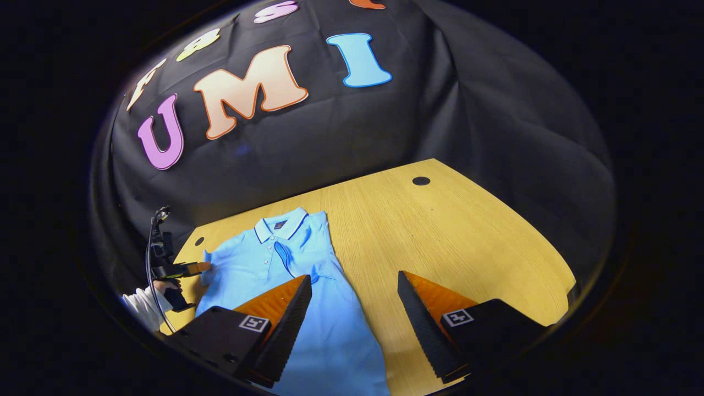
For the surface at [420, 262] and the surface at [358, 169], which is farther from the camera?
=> The surface at [358, 169]
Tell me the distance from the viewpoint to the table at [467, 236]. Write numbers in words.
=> Twenty-eight centimetres
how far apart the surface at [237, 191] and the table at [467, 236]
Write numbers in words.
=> Sixty-seven centimetres
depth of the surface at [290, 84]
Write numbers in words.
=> Thirty-eight centimetres
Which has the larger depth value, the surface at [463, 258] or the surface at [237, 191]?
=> The surface at [237, 191]
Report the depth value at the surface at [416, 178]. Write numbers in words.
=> Fifty-one centimetres
